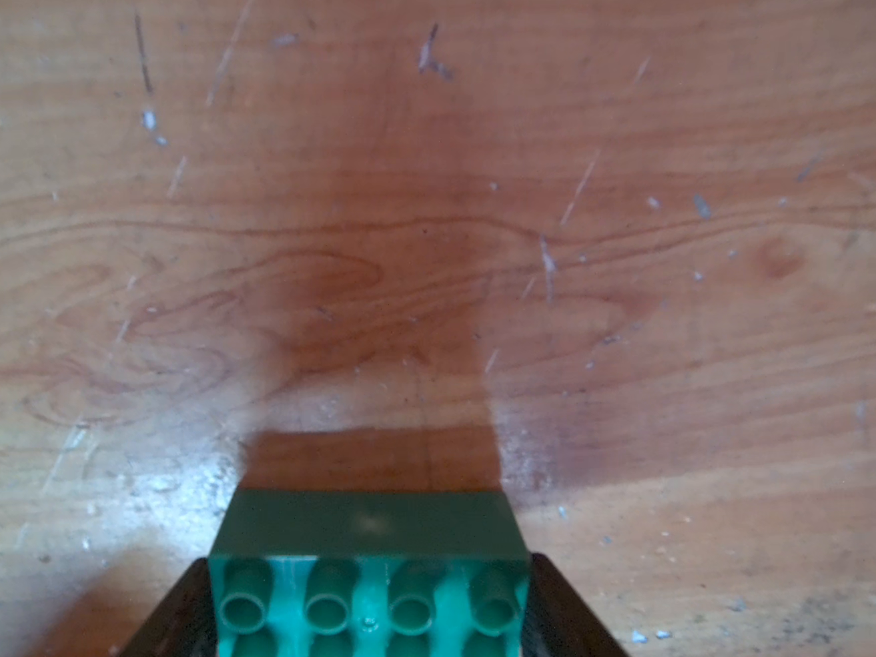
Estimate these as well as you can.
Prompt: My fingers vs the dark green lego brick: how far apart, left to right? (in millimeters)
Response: Roughly 3 mm to the left for the dark green lego brick.

